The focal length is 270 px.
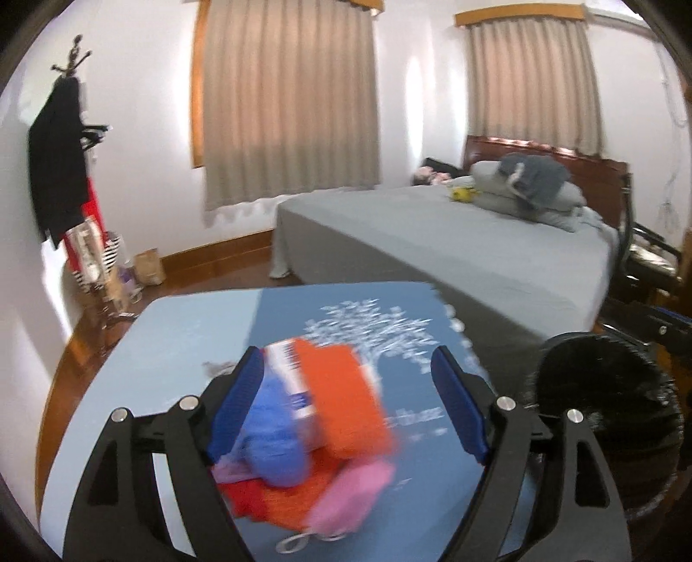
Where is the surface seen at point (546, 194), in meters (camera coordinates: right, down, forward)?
(1.072, -0.480, 1.088)

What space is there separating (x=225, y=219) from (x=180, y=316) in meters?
1.771

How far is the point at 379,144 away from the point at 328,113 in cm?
62.4

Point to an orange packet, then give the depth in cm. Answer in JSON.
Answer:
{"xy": [342, 389], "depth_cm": 20.9}

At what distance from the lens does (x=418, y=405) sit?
0.885 feet

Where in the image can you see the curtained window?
(290, 108)

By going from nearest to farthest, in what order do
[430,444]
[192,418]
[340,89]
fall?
[192,418] < [430,444] < [340,89]

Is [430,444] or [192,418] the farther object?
[430,444]

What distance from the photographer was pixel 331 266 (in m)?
1.213

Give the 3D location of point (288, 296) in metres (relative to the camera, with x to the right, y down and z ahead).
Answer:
(-0.111, 0.024, 0.486)

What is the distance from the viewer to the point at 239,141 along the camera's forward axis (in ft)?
5.576

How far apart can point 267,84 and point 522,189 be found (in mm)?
1966

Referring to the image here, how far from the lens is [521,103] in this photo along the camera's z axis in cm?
168.1

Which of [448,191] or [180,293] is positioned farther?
[448,191]

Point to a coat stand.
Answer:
(71, 71)

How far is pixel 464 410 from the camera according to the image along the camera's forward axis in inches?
2.91

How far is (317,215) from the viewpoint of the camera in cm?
131.5

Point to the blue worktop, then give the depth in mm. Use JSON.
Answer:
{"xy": [195, 337], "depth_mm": 378}

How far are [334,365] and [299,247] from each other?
133.3 cm

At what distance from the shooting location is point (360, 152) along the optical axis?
230.1cm

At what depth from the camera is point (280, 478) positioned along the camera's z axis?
15.5 cm
